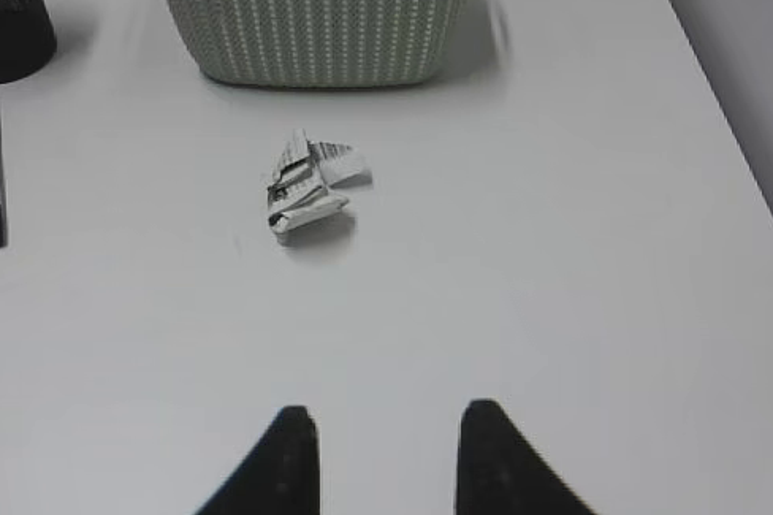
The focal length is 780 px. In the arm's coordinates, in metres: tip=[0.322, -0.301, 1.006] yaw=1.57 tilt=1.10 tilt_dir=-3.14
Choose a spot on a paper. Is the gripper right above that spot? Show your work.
Paper: at (311, 189)
Spot straight below the gripper: below the image
Offset right in the image: about -0.042 m
Offset up in the image: about 0.265 m
Image right, in the arm's axes = (cos(yaw), sin(yaw)) = (cos(1.57), sin(1.57)) = (0.001, 1.000)
Image up, in the arm's axes = (-sin(yaw), cos(yaw)) = (-1.000, 0.001)
Move = offset right * image right + offset up * image up = -0.042 * (0.001, 1.000) + 0.265 * (-1.000, 0.001) = (-0.265, -0.042) m
New position = tip + move = (0.322, -0.301) + (-0.265, -0.042) = (0.057, -0.343) m
Distance to move = sqrt((-0.265)^2 + (-0.042)^2) = 0.268 m
Lined up (within 0.02 m)? 0.268 >= 0.02, so no
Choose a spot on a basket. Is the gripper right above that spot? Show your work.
Basket: at (316, 16)
Spot straight below the gripper: below the image
Offset right in the image: about -0.040 m
Offset up in the image: about 0.371 m
Image right, in the arm's axes = (cos(yaw), sin(yaw)) = (cos(1.57), sin(1.57)) = (0.001, 1.000)
Image up, in the arm's axes = (-sin(yaw), cos(yaw)) = (-1.000, 0.001)
Move = offset right * image right + offset up * image up = -0.040 * (0.001, 1.000) + 0.371 * (-1.000, 0.001) = (-0.371, -0.040) m
New position = tip + move = (0.322, -0.301) + (-0.371, -0.040) = (-0.049, -0.341) m
Distance to move = sqrt((-0.371)^2 + (-0.040)^2) = 0.373 m
Lined up (within 0.02 m)? 0.373 >= 0.02, so no
